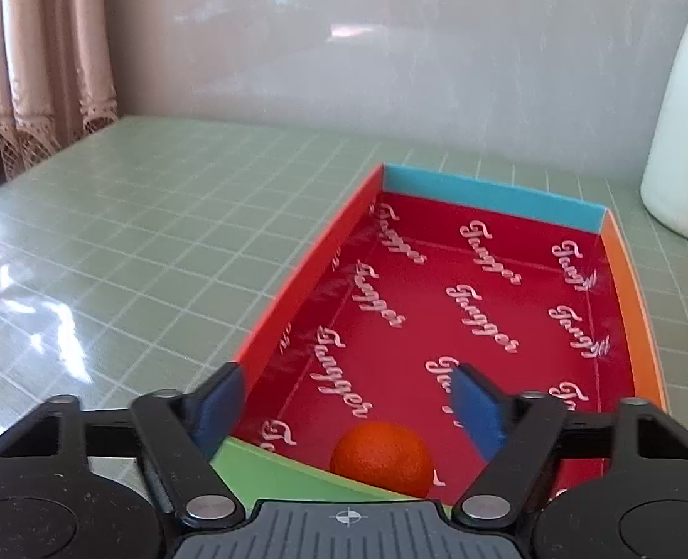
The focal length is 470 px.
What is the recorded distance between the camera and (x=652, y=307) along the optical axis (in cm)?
28.9

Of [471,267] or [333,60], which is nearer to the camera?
[471,267]

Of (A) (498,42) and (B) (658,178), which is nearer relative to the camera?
(B) (658,178)

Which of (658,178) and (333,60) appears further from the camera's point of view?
(333,60)

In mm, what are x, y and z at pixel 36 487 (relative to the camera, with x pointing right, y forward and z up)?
(-49, 58, -34)

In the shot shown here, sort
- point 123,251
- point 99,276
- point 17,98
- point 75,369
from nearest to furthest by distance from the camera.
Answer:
1. point 75,369
2. point 99,276
3. point 123,251
4. point 17,98

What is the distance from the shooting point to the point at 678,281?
1.030ft

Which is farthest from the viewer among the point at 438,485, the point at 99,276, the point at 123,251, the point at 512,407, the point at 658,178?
the point at 658,178

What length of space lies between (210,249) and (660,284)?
0.35 m

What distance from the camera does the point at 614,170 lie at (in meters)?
0.48

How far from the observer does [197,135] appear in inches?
21.25

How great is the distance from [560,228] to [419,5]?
12.59 inches

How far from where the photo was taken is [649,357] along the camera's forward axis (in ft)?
0.57

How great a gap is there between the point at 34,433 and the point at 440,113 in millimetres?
529

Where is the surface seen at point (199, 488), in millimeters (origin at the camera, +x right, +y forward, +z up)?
(-23, 66, -33)

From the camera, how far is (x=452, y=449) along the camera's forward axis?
0.20 meters

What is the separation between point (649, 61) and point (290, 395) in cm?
49.5

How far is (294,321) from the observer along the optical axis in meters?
0.22

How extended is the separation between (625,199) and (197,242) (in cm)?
42.1

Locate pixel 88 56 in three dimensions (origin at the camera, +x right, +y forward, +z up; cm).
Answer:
(-37.8, 56.2, 32.3)

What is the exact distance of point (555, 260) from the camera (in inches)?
12.54

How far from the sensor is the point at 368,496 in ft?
0.43

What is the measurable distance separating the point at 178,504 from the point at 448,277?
27.1cm
